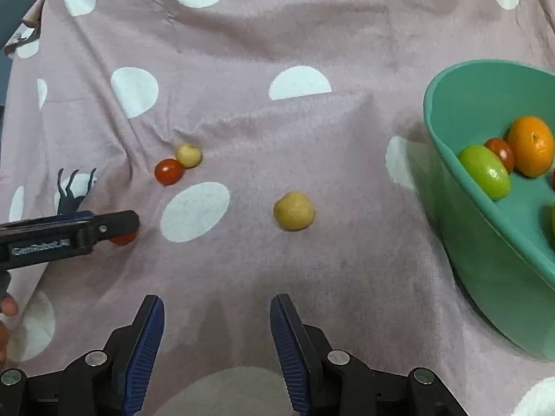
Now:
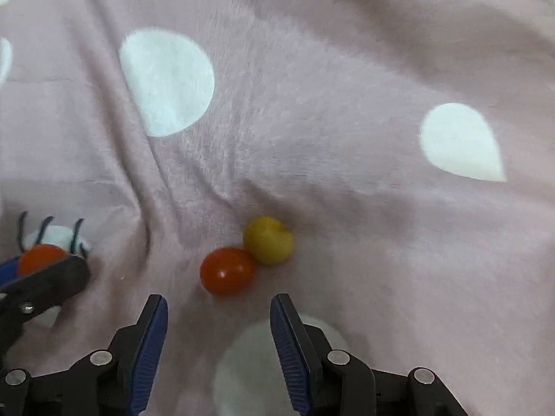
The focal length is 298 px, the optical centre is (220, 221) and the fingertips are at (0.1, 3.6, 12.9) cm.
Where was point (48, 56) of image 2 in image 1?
[70, 86]
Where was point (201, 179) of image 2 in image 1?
[154, 134]
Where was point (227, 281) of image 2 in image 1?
[167, 173]
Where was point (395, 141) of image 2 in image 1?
[253, 96]
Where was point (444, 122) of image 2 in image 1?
[287, 79]
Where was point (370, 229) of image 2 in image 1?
[238, 139]
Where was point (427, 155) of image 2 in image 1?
[271, 96]
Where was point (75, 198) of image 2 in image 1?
[91, 158]
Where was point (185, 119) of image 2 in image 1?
[144, 107]
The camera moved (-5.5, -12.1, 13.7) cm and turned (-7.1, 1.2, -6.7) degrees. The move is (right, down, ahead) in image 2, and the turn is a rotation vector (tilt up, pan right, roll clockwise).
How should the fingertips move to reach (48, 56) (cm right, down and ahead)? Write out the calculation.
In image 1: (70, 86)
Lens distortion: too large to triangulate
Depth ~ 17.4 cm
Right of the camera ~ -13.2 cm
Down from the camera ~ -12.7 cm
From the fingertips = (right, down, depth) - fingertips = (-13.2, -12.7, 17.4) - (0.1, 3.6, 12.9) = (-13.3, -16.3, 4.5) cm
Would closing now pinch that exact spot? no
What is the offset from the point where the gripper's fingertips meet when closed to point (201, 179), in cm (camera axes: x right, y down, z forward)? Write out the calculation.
In image 1: (154, 134)
Lens distortion: too large to triangulate
Depth ~ 16.9 cm
Right of the camera = (x - centre x) * depth / focal length = (201 - 220) * 16.9 / 298 = -1.1 cm
Down from the camera = (y - centre y) * depth / focal length = (179 - 221) * 16.9 / 298 = -2.4 cm
From the fingertips = (right, down, depth) - fingertips = (-1.1, -2.4, 16.9) - (0.1, 3.6, 12.9) = (-1.2, -6.0, 4.0) cm
Would closing now pinch that exact spot? no
